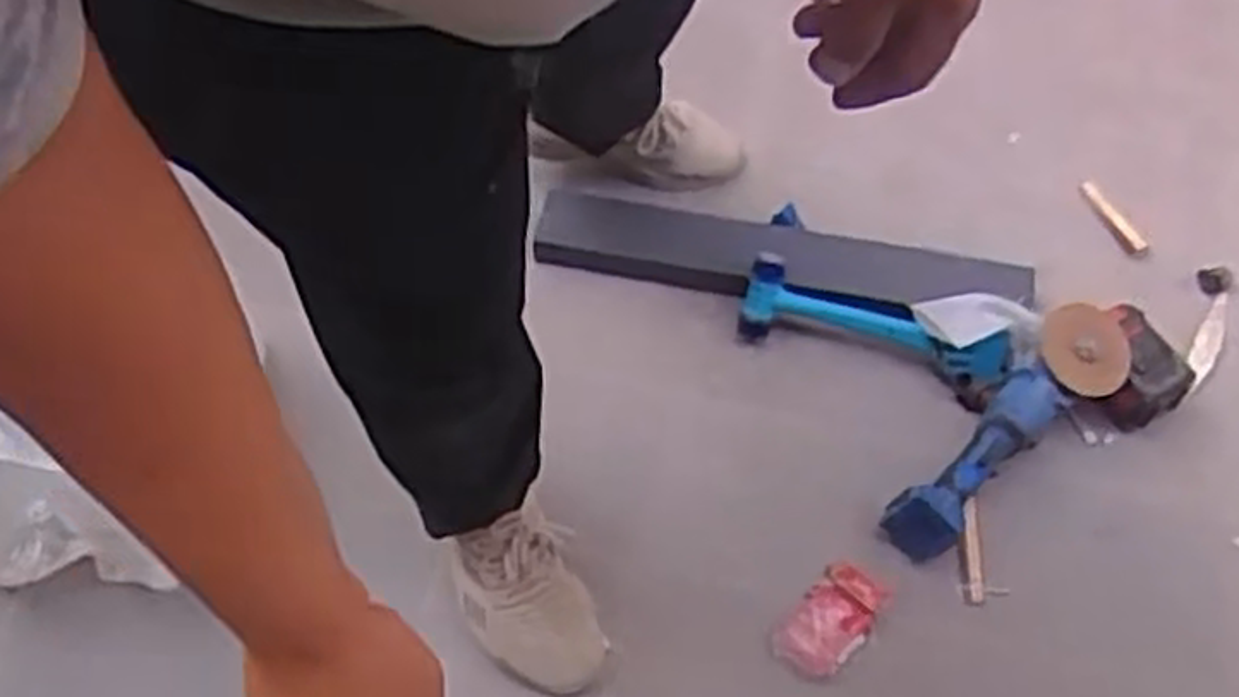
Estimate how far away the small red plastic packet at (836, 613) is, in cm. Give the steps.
Edge pixels: (868, 576), (795, 668)
True span ≈ 11.9 cm
Apparent span = √((868 - 795)² + (668 - 576)²) = 117 px
Focal length ≈ 1280 px
Depth = focal length · true span / apparent span = 1280 · 11.9 / 117 = 130.2 cm
